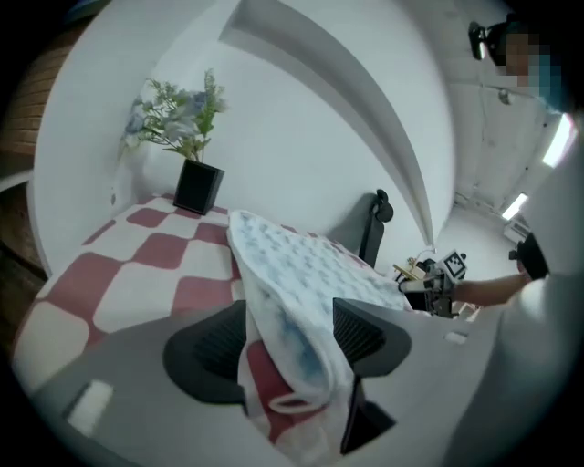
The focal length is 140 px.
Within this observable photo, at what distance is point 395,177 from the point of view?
861 millimetres

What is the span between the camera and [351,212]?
0.799 m

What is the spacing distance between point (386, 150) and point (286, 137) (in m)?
0.696

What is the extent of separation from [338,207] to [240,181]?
1.732 feet

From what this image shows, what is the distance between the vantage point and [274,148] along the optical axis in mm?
466

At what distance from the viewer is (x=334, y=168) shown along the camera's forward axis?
614mm

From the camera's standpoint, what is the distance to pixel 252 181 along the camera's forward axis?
0.490 meters

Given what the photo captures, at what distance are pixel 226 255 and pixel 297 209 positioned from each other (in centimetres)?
45.7

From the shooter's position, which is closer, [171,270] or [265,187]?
[171,270]

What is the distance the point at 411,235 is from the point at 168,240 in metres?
2.334

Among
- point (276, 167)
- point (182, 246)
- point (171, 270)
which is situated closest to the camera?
point (171, 270)

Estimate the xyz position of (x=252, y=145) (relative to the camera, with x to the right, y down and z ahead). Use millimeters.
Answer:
(-139, -310, 430)

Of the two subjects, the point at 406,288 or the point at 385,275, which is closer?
the point at 406,288

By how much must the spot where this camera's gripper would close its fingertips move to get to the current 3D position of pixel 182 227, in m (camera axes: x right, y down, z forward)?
(-0.218, -0.063, 0.116)

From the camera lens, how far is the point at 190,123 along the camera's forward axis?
163mm

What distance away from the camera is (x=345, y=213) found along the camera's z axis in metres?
0.781

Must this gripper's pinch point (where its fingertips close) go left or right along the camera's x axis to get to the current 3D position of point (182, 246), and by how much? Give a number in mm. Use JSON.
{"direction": "left", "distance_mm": 178}

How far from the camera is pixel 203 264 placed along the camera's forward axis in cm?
17.3

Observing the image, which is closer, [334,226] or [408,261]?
[334,226]

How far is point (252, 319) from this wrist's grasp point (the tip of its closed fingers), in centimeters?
7.1

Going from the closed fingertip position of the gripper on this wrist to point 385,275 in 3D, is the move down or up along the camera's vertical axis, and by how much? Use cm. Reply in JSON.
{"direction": "down", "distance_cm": 53.7}

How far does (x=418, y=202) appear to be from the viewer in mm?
1219

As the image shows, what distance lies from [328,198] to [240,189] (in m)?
0.429

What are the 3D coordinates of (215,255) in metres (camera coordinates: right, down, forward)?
(-0.123, 0.038, 0.205)

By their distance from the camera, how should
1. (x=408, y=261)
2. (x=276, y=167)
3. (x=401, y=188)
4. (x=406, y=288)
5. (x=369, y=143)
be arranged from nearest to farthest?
1. (x=406, y=288)
2. (x=276, y=167)
3. (x=369, y=143)
4. (x=401, y=188)
5. (x=408, y=261)

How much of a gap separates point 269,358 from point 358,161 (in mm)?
838

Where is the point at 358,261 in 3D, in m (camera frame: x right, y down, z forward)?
(0.287, 0.124, 0.554)
